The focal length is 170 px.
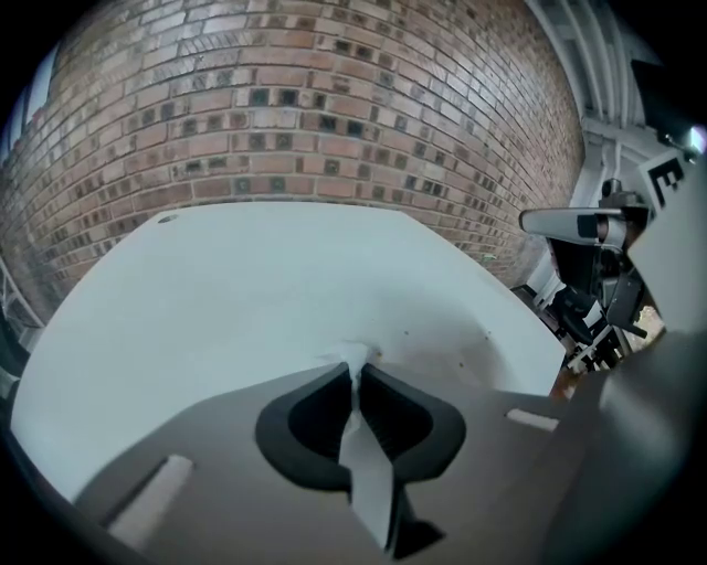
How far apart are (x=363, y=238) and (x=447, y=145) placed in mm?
557

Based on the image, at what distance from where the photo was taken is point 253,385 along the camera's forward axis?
10.5cm

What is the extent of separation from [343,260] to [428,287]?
12.6 centimetres

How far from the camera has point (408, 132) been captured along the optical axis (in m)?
0.410

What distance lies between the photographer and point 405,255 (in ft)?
0.941

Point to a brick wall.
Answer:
[309, 110]

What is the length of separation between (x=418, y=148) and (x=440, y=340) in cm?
60.6

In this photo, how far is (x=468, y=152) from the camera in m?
0.497

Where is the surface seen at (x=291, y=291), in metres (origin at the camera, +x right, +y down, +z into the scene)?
(-0.067, 0.011, 0.172)

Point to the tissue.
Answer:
(355, 355)

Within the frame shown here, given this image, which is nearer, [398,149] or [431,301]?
[431,301]

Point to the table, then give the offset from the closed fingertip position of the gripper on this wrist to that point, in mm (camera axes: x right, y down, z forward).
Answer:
[221, 287], offset (-153, -47, 45)

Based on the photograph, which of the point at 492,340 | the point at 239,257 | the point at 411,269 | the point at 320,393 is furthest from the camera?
the point at 411,269

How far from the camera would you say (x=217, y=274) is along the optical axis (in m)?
0.169

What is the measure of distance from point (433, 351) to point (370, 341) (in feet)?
0.203

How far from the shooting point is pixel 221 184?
0.348 meters

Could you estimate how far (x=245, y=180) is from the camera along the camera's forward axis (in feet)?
1.211

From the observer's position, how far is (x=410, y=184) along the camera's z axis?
1.748 ft

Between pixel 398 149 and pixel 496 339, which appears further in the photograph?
pixel 398 149

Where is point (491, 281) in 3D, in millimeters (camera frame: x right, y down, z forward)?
(268, 0, 272)
